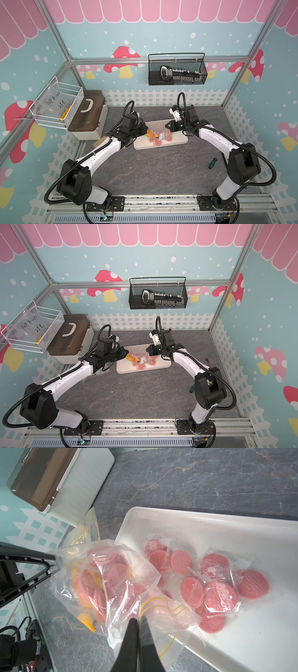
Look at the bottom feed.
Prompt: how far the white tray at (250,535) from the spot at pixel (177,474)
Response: I get 0.230 meters.

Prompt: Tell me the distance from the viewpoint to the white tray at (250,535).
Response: Around 0.233 meters.

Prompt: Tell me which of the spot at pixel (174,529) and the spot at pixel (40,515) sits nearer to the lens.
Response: Pretty sure it's the spot at pixel (174,529).

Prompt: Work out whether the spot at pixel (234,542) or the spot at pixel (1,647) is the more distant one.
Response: The spot at pixel (1,647) is more distant.

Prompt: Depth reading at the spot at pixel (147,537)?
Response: About 0.323 meters from the camera.

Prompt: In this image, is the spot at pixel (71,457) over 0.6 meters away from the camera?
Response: Nope

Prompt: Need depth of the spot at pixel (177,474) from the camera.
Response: I'd say 0.345 meters.

